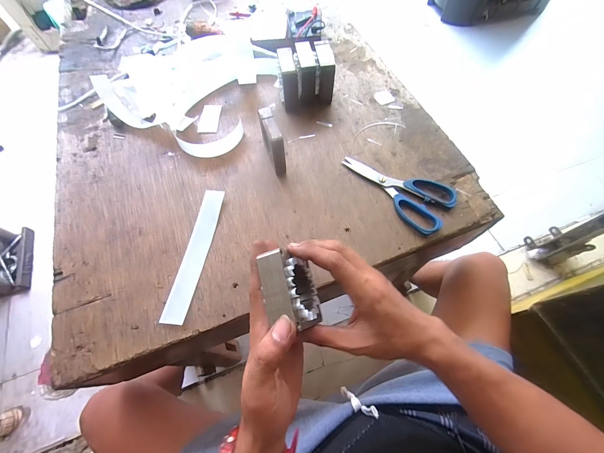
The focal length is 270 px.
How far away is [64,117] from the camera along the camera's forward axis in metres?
0.507

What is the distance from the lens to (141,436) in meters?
0.396

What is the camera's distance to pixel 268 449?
22.8cm

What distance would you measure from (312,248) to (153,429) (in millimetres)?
394

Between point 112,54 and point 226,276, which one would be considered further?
point 112,54

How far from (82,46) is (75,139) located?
29.1cm

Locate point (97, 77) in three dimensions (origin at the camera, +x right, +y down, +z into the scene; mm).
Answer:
(-355, -259, 474)

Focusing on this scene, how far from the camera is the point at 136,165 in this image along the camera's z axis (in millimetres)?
455

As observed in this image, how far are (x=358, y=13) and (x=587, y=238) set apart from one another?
213.6 cm

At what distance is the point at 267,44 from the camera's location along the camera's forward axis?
56.9 cm

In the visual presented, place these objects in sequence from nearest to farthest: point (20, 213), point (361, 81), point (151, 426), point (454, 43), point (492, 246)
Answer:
point (151, 426) < point (361, 81) < point (492, 246) < point (20, 213) < point (454, 43)

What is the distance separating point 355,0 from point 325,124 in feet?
7.270

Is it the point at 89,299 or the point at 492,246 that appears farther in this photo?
the point at 492,246

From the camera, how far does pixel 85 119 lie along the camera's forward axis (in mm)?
503

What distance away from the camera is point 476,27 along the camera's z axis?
1.875m

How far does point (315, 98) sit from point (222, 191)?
0.821ft

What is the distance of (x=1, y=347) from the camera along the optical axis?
961mm

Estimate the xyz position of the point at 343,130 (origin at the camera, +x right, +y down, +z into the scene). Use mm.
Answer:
(75, -173, 489)

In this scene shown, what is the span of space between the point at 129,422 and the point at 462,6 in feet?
8.411

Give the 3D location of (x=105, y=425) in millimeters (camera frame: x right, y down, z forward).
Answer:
(-289, 293, 402)

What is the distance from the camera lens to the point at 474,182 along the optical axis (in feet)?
1.445

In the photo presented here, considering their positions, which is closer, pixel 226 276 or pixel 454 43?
pixel 226 276

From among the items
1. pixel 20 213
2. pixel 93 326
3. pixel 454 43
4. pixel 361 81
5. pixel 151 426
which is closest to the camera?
pixel 93 326
